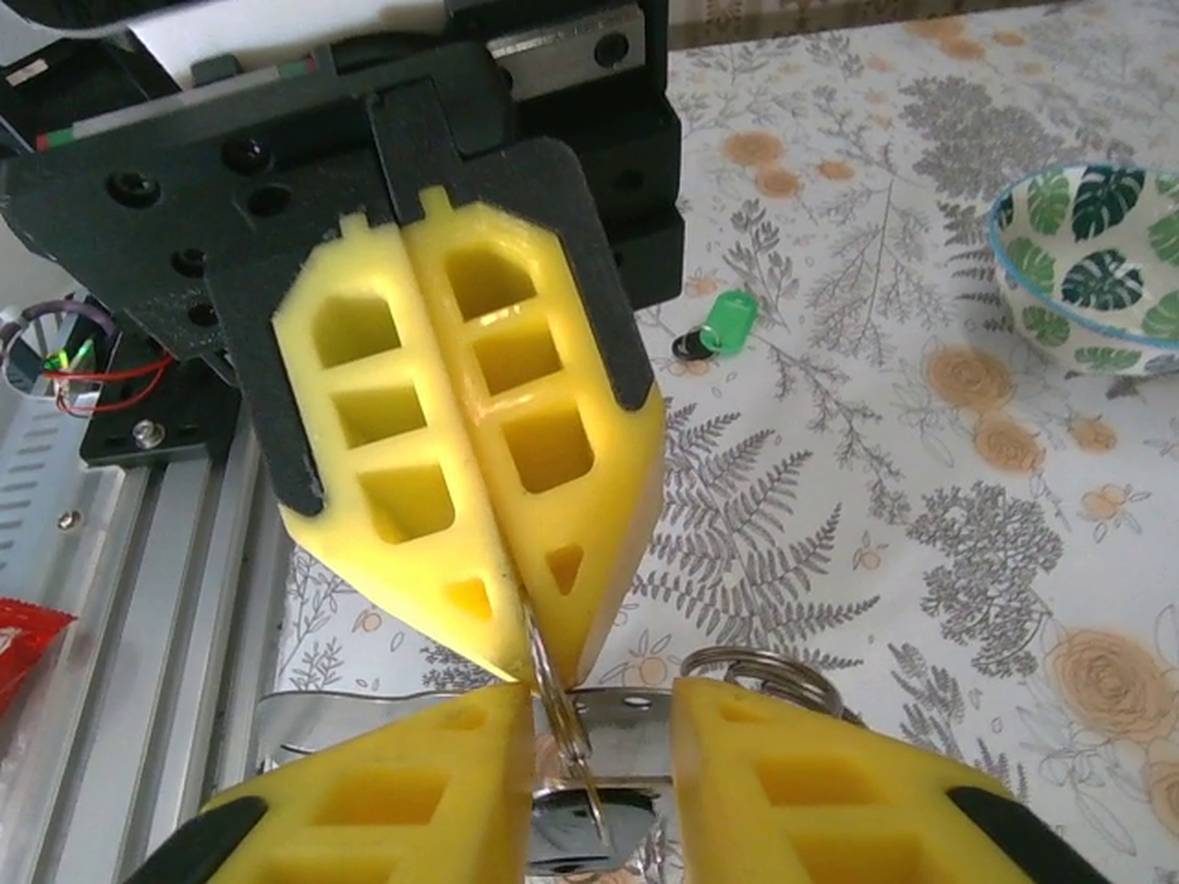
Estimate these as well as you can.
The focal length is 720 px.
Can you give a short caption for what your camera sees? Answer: Two yellow-fingered grippers meet around a thin metal object above a table with a floral covering.
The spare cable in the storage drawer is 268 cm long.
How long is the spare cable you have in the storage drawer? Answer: 268 cm
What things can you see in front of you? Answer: Yellow gripper fingers, leaf-patterned bowl, green plastic item, metal rings, shiny metal object, red wrapper
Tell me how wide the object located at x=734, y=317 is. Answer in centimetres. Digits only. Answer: 2.4
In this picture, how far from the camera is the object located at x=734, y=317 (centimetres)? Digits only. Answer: 36.9
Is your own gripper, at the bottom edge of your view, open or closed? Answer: Open, with a gap between the fingers
